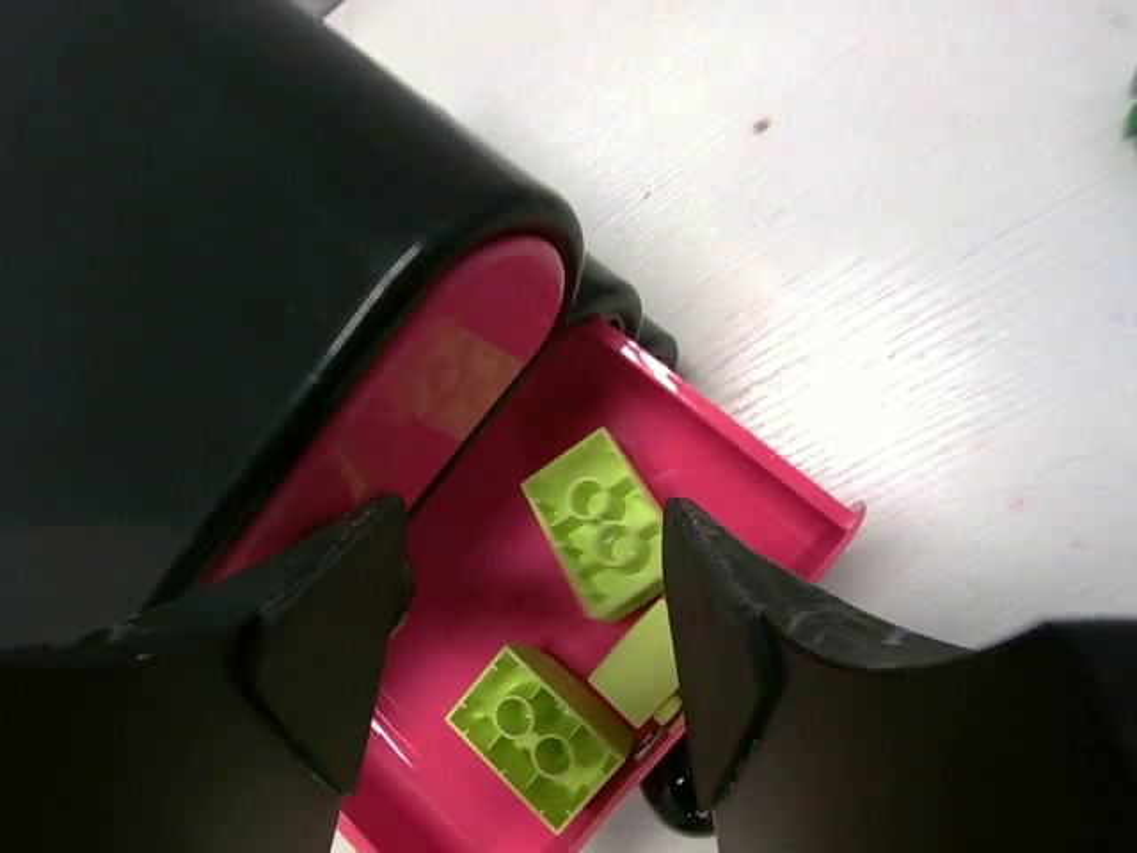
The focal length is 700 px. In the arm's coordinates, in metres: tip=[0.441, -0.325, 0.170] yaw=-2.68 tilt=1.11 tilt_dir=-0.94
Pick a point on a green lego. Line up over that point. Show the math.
Green lego: pixel (601, 519)
Going straight down, the gripper lands at: (603, 528)
Error right in the image ~ -0.001 m
Error up in the image ~ 0.003 m
Image right, in the arm's axes = (cos(yaw), sin(yaw)) = (cos(-2.68), sin(-2.68)) = (-0.895, -0.445)
Image up, in the arm's axes = (-sin(yaw), cos(yaw)) = (0.445, -0.895)
Move = error right * image right + error up * image up = -0.001 * (-0.895, -0.445) + 0.003 * (0.445, -0.895) = (0.002, -0.002) m
Target = tip + move = (0.441, -0.325) + (0.002, -0.002) = (0.443, -0.327) m
Length of the move = sqrt(0.002**2 + (-0.002)**2) = 0.003 m
Lined up before moving (within 0.02 m)? 0.003 < 0.02, so yes
